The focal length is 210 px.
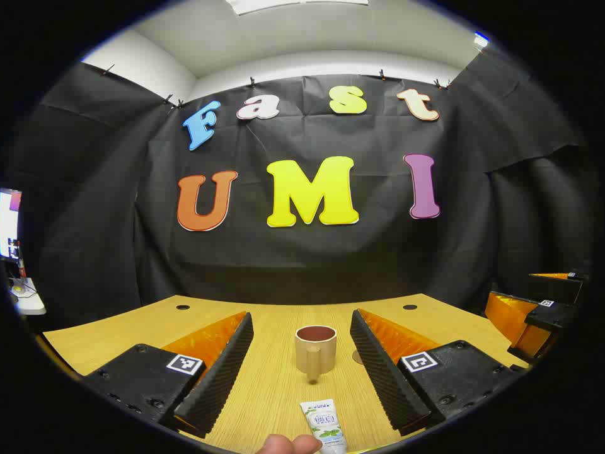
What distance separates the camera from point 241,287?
736 mm

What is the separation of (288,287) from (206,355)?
2.249ft

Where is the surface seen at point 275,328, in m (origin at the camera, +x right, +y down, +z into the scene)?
(-0.077, 0.326, 0.505)

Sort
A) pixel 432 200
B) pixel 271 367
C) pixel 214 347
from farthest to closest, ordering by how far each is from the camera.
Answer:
pixel 432 200 → pixel 271 367 → pixel 214 347

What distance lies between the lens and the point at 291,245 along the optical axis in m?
0.742

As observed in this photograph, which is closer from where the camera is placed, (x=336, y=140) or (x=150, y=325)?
(x=150, y=325)

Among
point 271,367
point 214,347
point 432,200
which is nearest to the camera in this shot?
point 214,347

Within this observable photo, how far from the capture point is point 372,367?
81 millimetres

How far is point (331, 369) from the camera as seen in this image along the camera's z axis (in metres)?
0.292

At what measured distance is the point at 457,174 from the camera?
2.103ft

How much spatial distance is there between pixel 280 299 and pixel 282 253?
0.680 ft

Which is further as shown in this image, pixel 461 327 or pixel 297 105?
pixel 297 105

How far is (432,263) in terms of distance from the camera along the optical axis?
667mm

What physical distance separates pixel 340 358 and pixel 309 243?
47.4 cm

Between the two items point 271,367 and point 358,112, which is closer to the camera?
point 271,367

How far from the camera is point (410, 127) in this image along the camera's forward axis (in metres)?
0.749

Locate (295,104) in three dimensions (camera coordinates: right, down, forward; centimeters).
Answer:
(-3.3, -66.7, 80.0)

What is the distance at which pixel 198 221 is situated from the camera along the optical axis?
75.6cm

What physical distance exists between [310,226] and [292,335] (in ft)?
1.416

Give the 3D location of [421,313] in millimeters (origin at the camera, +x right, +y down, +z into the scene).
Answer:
(376, 307, 503)

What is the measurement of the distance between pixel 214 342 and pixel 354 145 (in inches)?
33.76

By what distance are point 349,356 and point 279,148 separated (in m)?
0.834

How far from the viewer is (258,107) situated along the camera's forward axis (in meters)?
0.798
